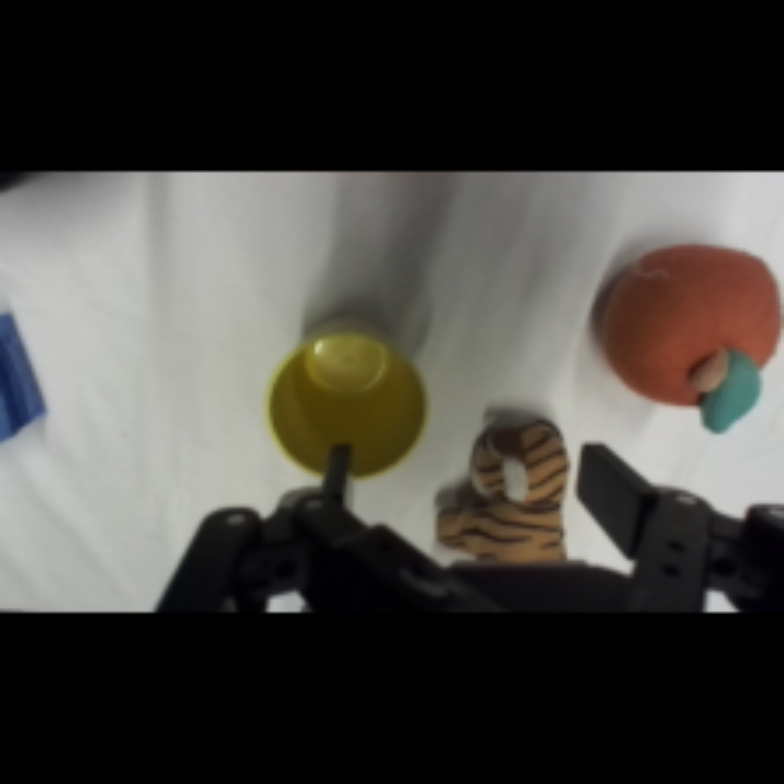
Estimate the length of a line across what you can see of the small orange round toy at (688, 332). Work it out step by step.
Real size ≈ 8.3 cm
Edge pixels: (664, 400), (719, 249)
Size in pixels = √((719 - 664)² + (400 - 249)²) = 161 px
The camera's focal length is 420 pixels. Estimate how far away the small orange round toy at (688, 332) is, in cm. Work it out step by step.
Depth = focal length × real size / size in pixels = 420 × 8.3 / 161 = 21.7 cm
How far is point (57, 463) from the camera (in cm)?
29.3
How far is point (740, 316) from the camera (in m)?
0.212
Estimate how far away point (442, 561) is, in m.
0.354
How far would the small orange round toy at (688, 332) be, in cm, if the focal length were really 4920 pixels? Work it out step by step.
Depth = focal length × real size / size in pixels = 4920 × 8.3 / 161 = 253.6 cm
